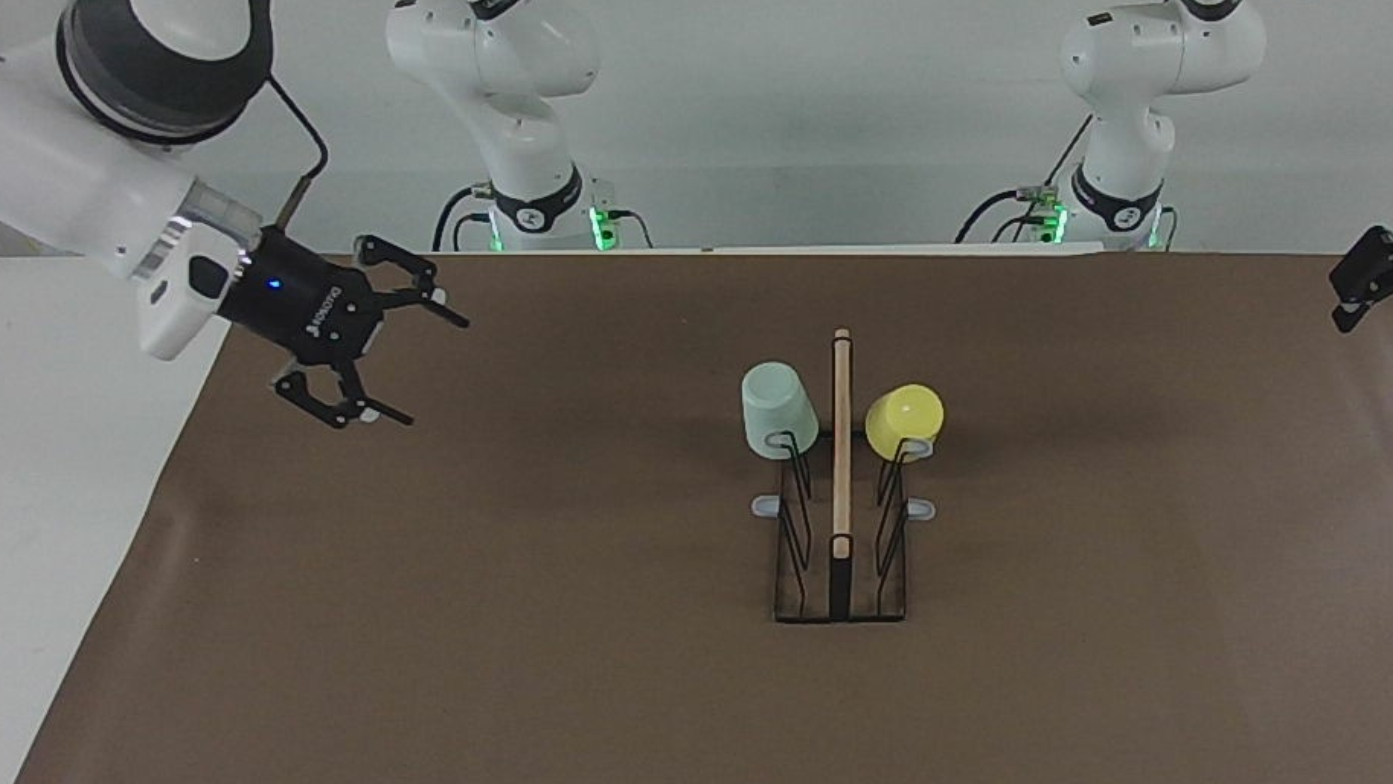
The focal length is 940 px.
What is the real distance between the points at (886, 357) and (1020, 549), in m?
0.297
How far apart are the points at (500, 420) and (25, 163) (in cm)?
54.5
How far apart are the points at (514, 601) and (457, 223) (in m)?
0.727
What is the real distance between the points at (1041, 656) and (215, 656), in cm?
80.7
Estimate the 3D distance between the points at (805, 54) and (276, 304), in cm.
123.2
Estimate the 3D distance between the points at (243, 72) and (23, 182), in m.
0.143
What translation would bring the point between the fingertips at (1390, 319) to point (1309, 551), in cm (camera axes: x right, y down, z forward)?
4.4, 22.0, 21.8
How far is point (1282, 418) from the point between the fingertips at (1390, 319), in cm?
33.7
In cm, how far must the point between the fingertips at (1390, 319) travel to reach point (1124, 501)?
33.9
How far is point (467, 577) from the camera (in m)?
0.966
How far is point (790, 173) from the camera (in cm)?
191.6
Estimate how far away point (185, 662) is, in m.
0.905
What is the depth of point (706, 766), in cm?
85.9
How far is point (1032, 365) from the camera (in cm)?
114.4
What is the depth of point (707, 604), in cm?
95.2
